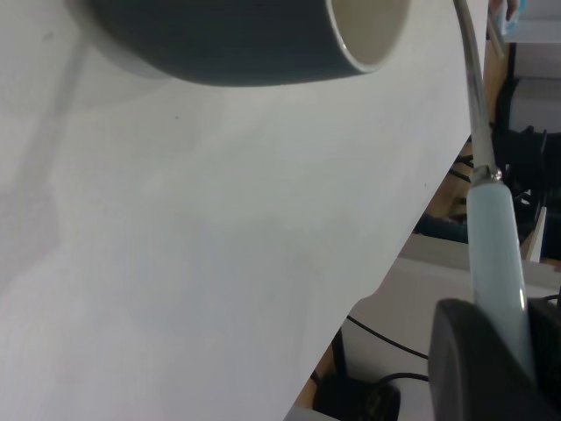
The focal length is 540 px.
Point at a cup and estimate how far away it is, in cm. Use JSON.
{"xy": [228, 39], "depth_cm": 16.2}
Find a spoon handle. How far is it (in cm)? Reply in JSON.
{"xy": [495, 254], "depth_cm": 11.5}
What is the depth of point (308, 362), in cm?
39.8
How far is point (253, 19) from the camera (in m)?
0.153
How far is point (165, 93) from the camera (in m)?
0.226
